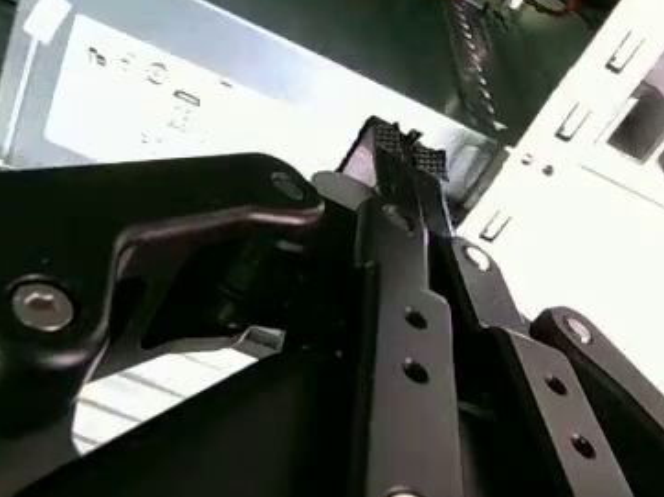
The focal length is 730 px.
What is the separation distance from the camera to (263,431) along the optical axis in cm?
7.7

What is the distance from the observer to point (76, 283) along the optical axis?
77mm

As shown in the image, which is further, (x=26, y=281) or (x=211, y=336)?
(x=211, y=336)

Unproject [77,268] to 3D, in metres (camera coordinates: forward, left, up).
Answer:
(0.078, 0.027, -0.002)

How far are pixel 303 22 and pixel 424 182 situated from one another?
0.298 ft

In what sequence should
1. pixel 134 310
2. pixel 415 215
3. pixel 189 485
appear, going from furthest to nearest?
pixel 415 215
pixel 134 310
pixel 189 485

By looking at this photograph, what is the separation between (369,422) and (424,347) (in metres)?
0.018

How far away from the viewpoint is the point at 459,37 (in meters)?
0.275

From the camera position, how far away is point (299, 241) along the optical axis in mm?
112

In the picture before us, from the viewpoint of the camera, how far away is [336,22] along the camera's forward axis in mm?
226

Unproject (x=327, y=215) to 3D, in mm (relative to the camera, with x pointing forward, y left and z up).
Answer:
(120, 1, 6)

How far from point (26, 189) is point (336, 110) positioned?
132 mm

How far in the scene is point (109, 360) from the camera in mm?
93

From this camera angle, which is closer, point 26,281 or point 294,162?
point 26,281

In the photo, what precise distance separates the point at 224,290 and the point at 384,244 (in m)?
0.025

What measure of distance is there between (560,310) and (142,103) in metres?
0.139

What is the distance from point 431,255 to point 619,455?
0.043 meters

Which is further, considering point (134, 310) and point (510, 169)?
point (510, 169)

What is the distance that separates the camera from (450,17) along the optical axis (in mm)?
291

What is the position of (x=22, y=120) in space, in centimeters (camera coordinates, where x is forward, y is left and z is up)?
(21.5, 9.2, 3.8)

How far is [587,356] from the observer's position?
11.1cm

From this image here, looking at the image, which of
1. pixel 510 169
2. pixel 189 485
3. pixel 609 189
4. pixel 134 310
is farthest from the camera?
pixel 609 189

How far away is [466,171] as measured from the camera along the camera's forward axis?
0.701 feet
